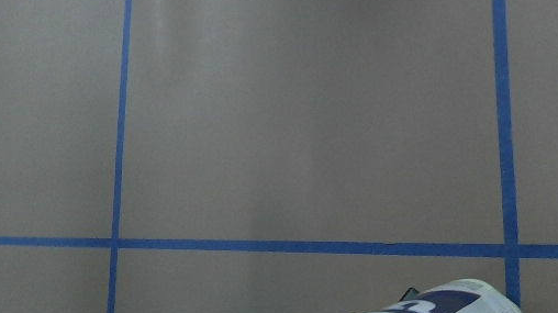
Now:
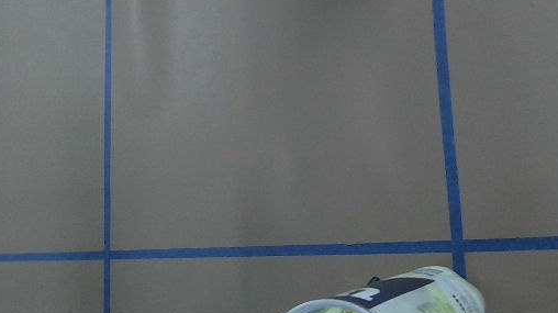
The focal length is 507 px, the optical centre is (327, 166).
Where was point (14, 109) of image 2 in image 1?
[21, 82]
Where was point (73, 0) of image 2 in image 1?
out of view
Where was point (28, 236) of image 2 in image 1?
[28, 219]
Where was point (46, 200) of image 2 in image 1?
[51, 181]
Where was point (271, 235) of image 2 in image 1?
[299, 230]
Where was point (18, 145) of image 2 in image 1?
[23, 121]
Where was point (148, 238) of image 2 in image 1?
[161, 227]
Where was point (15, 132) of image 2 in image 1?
[21, 107]
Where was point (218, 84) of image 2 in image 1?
[246, 63]
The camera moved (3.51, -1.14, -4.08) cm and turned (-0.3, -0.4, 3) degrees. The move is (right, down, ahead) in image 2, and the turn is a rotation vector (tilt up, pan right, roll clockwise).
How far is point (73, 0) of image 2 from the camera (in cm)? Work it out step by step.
Same point in image 1: out of view, so can't triangulate
Estimated depth ≈ 64.6 cm
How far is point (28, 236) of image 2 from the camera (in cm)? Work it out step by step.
Same point in image 1: (28, 219)
Lens distortion: small
Corrected for the turn = (28, 219) rotated by (0.3, 0.4, -3) degrees = (36, 232)
Disparity in x = 36 - 28 = 8 px, too small to triangulate
Estimated depth ≈ 64.9 cm
